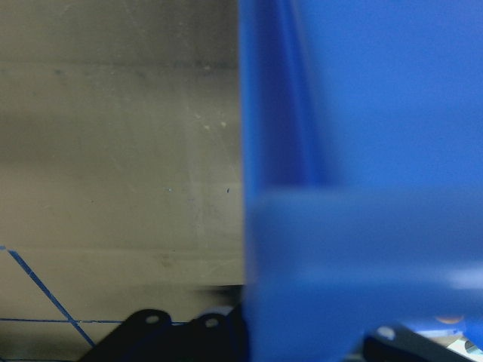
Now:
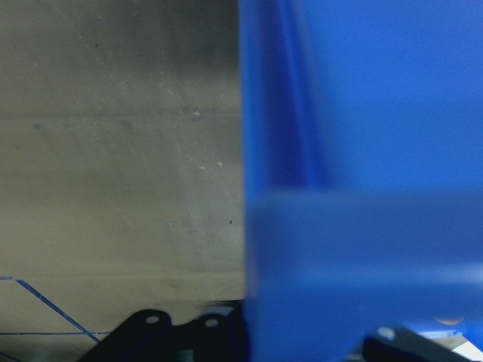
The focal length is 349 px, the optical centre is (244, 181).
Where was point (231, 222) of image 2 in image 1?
[228, 190]
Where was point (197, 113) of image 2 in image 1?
[208, 68]
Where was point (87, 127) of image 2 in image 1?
[104, 76]
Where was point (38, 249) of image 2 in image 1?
[37, 213]
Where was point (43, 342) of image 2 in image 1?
[24, 332]
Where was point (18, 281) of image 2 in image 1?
[10, 252]
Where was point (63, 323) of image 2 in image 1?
[48, 308]
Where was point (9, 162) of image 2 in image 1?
[25, 110]
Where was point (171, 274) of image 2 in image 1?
[165, 251]
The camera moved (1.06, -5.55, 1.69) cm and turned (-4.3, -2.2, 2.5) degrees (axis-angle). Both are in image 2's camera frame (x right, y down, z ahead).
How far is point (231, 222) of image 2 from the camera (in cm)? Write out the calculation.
In image 1: (228, 190)
Lens distortion: small
Corrected for the turn = (228, 190) rotated by (4.3, 2.2, -2.5) degrees = (241, 164)
Shift in y = 164 − 222 = -58 px
Pixels from centre = 164 − 181 = -17 px
Depth = (focal length × move down − pixels from centre × move ahead) ÷ shift = (349 × (-5.55) − (-17) × 1.69) ÷ (-58) = (-1936.95 − (-28.73)) ÷ (-58) = -1908.22 ÷ (-58) = 32.9 cm
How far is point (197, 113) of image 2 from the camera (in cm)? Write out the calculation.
In image 1: (208, 68)
Lens distortion: small
Corrected for the turn = (208, 68) rotated by (4.3, 2.2, -2.5) degrees = (215, 40)
Shift in y = 40 − 113 = -73 px
Pixels from centre = 40 − 181 = -141 px
Depth = (focal length × move down − pixels from centre × move ahead) ÷ shift = (349 × (-5.55) − (-141) × 1.69) ÷ (-73) = (-1936.95 − (-238.29)) ÷ (-73) = -1698.66 ÷ (-73) = 23.3 cm
